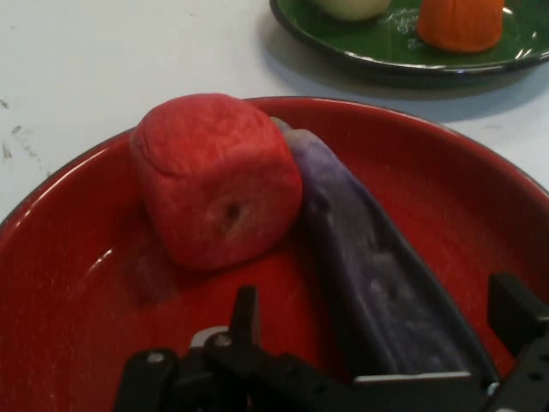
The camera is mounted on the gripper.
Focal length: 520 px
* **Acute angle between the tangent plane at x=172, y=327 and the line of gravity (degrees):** 89°
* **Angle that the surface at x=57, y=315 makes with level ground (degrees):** 36°
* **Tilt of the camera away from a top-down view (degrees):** 45°
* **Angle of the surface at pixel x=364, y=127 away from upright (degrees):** 32°
